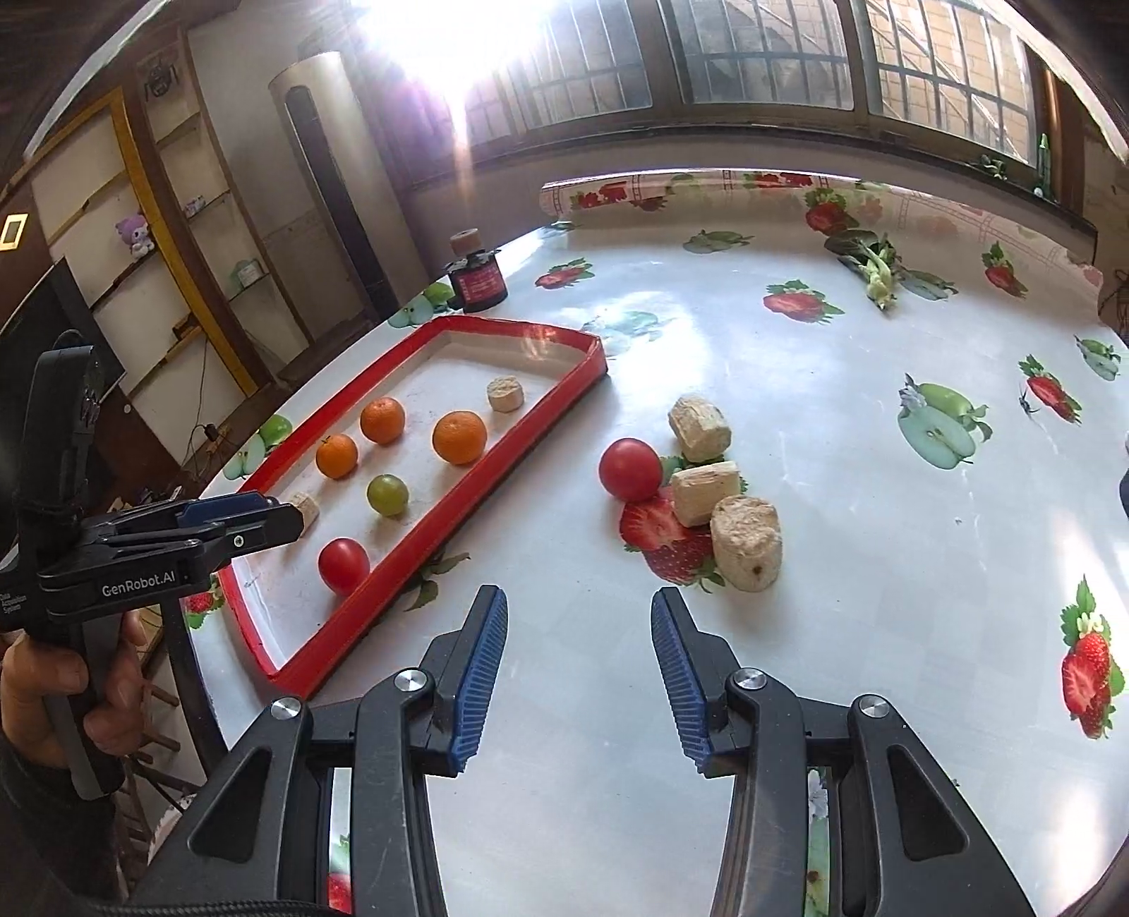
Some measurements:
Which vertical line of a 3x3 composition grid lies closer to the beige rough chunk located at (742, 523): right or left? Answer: right
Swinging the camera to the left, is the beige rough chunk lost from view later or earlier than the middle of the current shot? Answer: earlier
